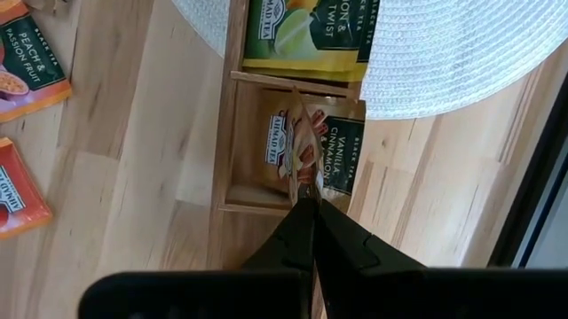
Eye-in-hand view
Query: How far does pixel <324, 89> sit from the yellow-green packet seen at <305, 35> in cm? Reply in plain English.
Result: The distance is about 3.2 cm.
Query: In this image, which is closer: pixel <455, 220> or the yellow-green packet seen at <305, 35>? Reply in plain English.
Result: Pretty sure it's the yellow-green packet seen at <305, 35>.
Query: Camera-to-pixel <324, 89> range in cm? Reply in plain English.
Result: Approximately 16.6 cm.
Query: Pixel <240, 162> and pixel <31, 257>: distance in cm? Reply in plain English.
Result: I get 17.7 cm.
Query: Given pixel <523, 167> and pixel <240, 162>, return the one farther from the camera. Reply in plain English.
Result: pixel <523, 167>
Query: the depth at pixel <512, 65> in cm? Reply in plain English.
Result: It's roughly 22.5 cm from the lens.
